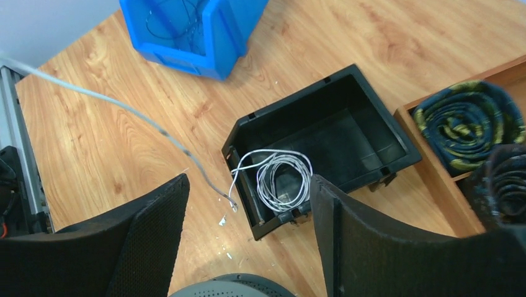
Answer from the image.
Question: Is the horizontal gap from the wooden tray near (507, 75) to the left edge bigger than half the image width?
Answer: yes

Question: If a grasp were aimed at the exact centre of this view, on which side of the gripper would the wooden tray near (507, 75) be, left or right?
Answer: right

